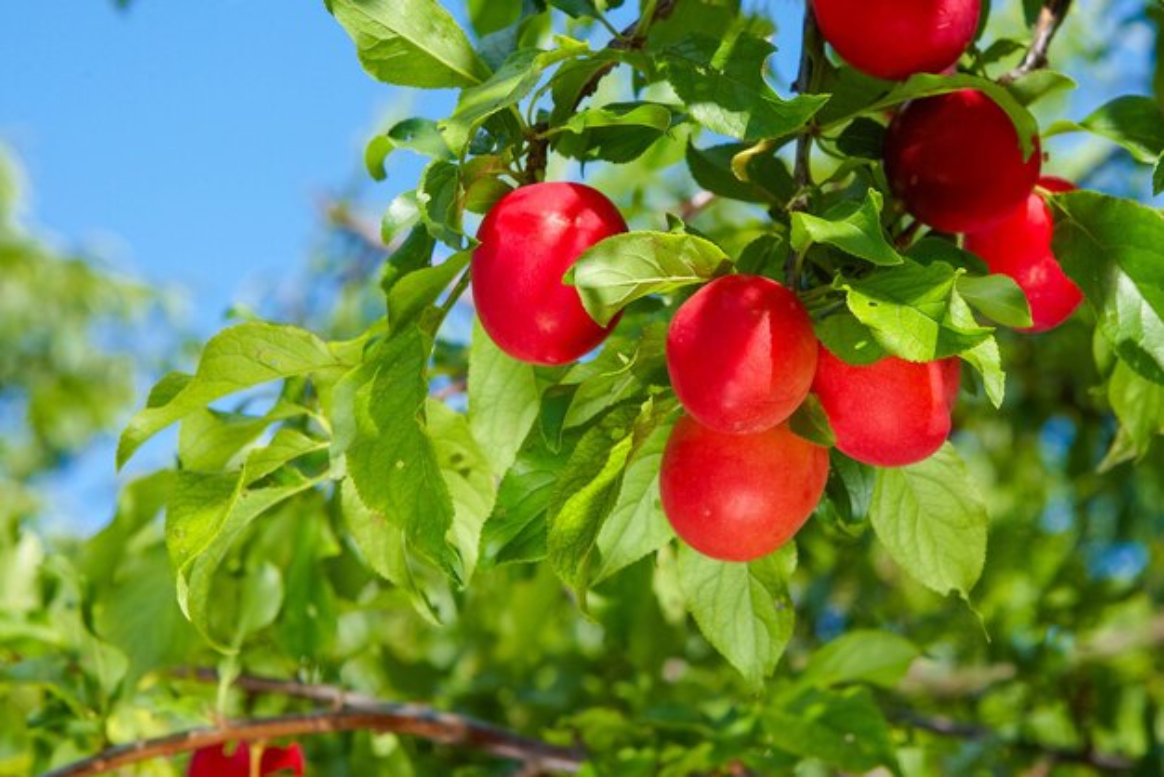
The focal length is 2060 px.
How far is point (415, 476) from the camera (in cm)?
43.1
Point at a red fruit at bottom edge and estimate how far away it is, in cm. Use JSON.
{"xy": [739, 487], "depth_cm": 44.2}
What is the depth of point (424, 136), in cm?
44.4
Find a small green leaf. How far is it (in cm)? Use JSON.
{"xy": [398, 447], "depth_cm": 43.2}
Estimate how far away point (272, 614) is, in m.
0.66
